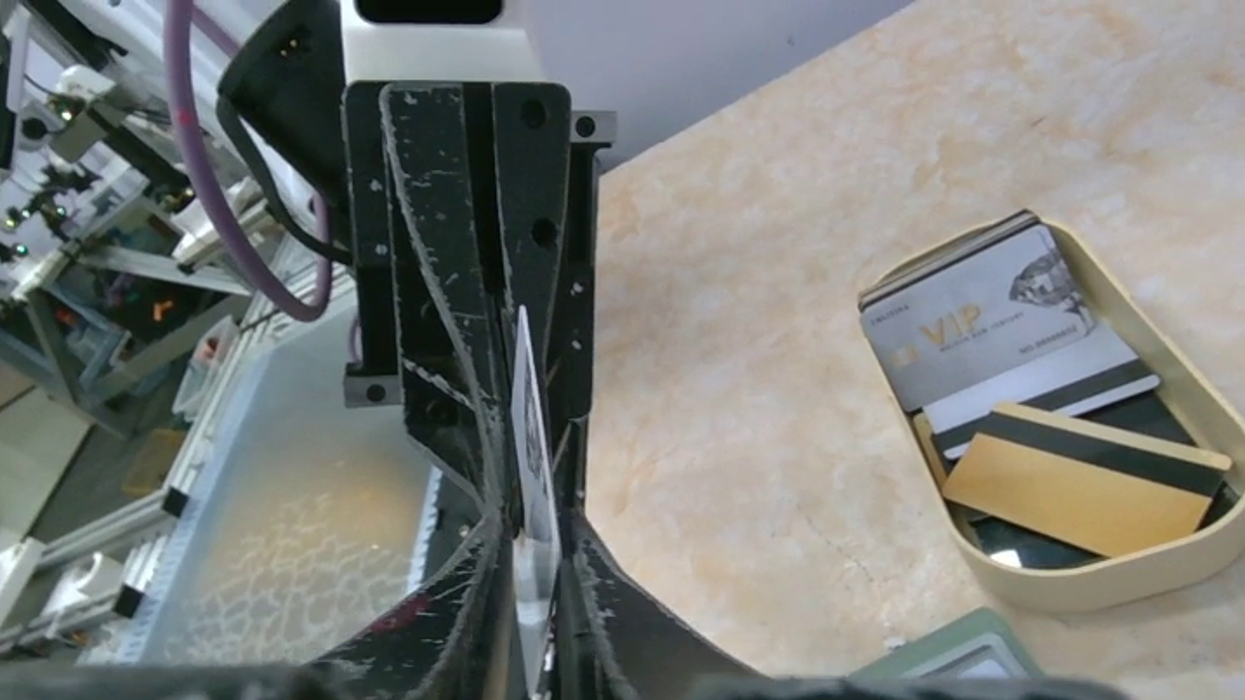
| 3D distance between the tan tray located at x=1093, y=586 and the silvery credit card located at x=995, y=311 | 14.0cm. |
